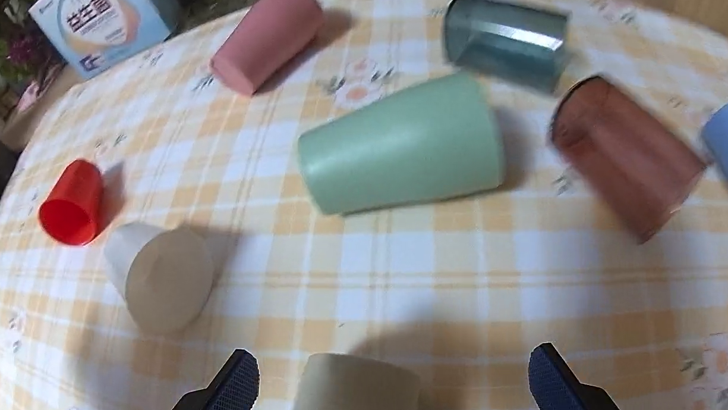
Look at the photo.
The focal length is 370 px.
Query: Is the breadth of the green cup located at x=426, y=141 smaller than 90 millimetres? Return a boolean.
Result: true
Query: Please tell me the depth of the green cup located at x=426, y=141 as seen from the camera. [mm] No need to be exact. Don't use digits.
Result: one hundred seventy-six millimetres
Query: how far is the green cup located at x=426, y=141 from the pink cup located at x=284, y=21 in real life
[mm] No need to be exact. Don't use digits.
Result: two hundred eight millimetres
